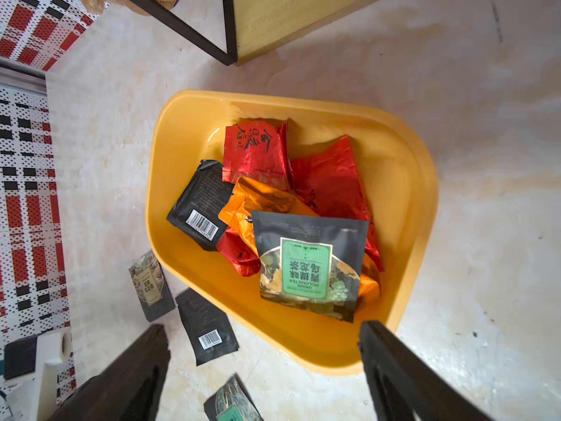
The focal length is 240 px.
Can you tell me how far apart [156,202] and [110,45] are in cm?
32.6

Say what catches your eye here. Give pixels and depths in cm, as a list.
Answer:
- green-labelled tea bag (306, 266): 18.4 cm

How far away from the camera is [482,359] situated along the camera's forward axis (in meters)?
0.179

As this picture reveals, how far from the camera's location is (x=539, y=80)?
158 mm

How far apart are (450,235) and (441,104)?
0.088 meters

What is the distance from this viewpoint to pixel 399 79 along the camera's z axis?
0.190 meters

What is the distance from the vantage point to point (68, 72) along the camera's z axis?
463mm

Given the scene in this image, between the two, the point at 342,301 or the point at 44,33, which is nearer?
the point at 342,301

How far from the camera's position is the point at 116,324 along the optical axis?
1.368 feet

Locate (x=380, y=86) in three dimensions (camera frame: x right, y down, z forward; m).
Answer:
(0.079, -0.093, 0.196)

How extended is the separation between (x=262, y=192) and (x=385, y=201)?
99mm

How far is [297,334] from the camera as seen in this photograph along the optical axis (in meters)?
0.185

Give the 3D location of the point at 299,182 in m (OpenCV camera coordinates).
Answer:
(0.016, -0.023, 0.206)

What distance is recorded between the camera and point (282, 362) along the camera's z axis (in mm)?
255

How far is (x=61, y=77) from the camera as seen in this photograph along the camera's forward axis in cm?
47.8

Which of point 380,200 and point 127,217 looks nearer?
point 380,200

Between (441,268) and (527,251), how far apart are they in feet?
0.154
